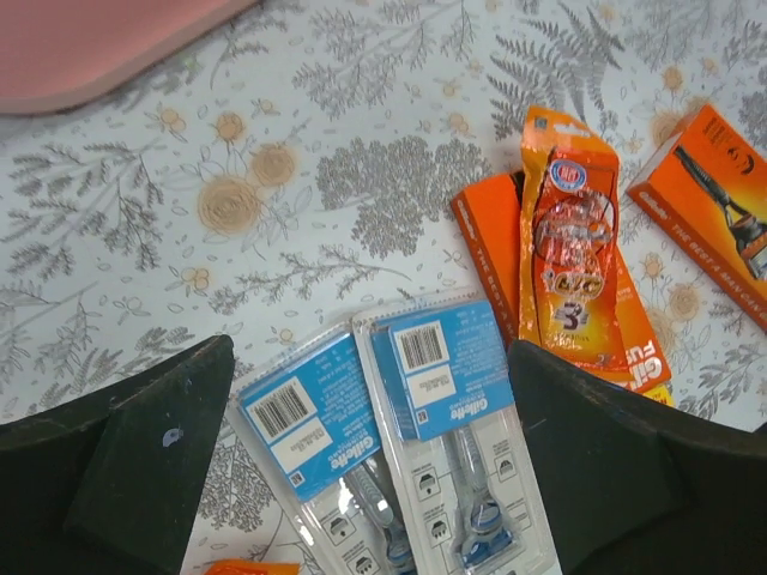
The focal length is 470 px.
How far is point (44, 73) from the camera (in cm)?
27.2
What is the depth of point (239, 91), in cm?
32.1
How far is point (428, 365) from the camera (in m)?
0.28
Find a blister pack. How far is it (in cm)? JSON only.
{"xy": [302, 419], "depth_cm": 27.5}
